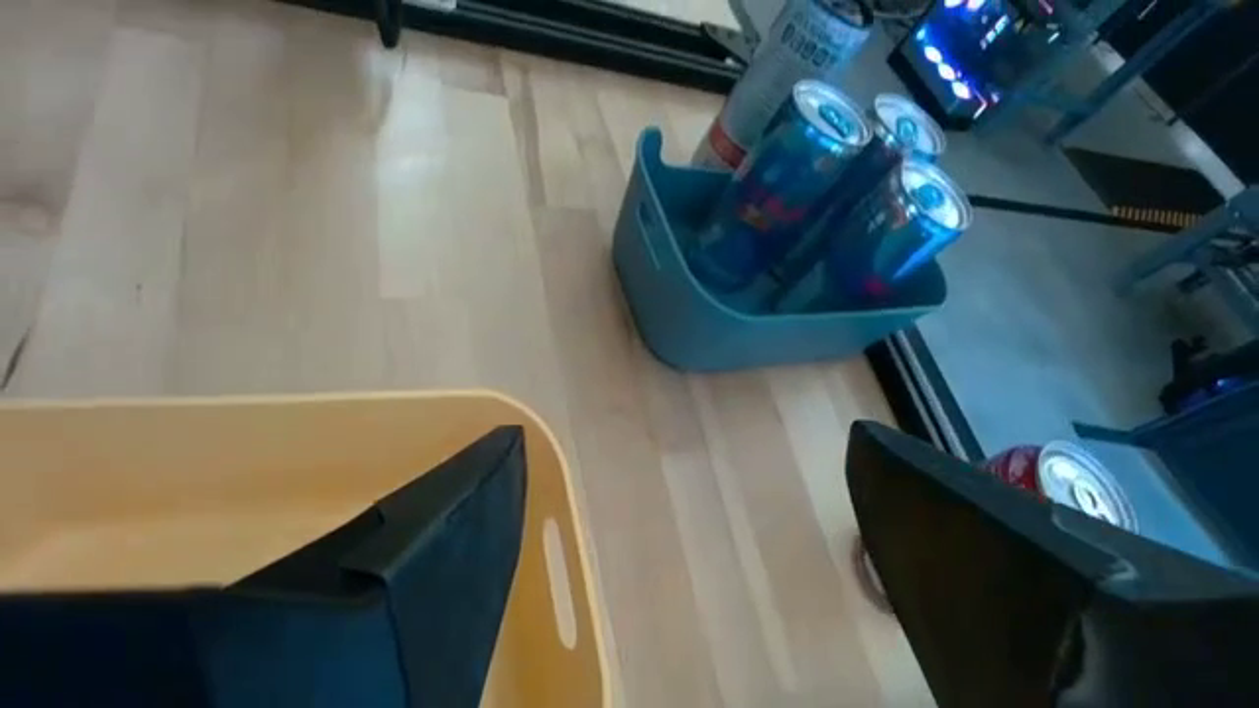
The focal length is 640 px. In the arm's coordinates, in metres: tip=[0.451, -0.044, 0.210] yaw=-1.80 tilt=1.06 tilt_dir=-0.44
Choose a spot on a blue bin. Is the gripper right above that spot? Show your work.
Blue bin: pixel (776, 295)
Where the gripper would land: (476, 689)
Gap right in the picture ≈ 0.164 m
Gap up in the picture ≈ 0.254 m
Picture right, in the arm's axes = (cos(yaw), sin(yaw)) = (cos(-1.80), sin(-1.80)) = (-0.227, -0.974)
Picture up, in the arm's axes = (-sin(yaw), cos(yaw)) = (0.974, -0.227)
Move = gap right * picture right + gap up * picture up = 0.164 * (-0.227, -0.974) + 0.254 * (0.974, -0.227) = (0.210, -0.217) m
Goal = tip + move = (0.451, -0.044) + (0.210, -0.217) = (0.661, -0.261) m
Distance to move = sqrt(0.210^2 + (-0.217)^2) = 0.302 m
Lined up (within 0.02 m)? 0.302 >= 0.02, so no
